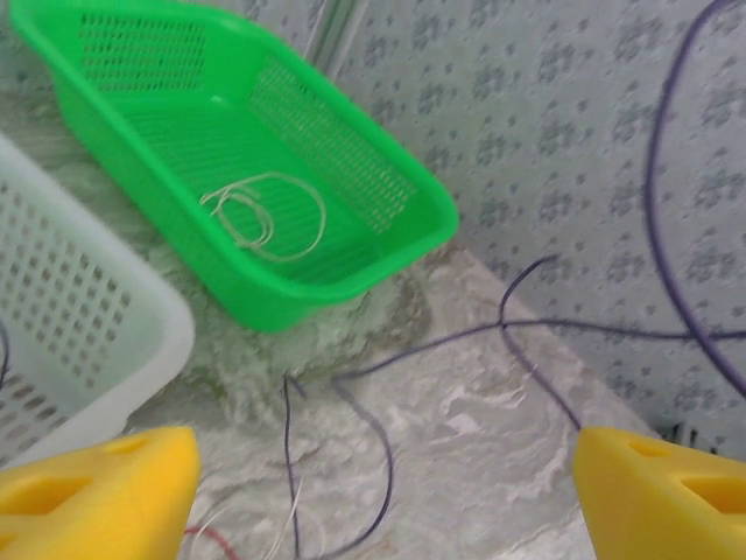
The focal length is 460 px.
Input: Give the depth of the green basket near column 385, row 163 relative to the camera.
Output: roughly 488 mm
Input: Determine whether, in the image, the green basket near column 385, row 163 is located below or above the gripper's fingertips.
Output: above
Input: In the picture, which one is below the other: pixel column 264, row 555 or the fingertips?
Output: pixel column 264, row 555
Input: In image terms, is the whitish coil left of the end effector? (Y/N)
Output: Y
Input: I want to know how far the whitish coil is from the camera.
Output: roughly 463 mm
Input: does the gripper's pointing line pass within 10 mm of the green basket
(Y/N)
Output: N
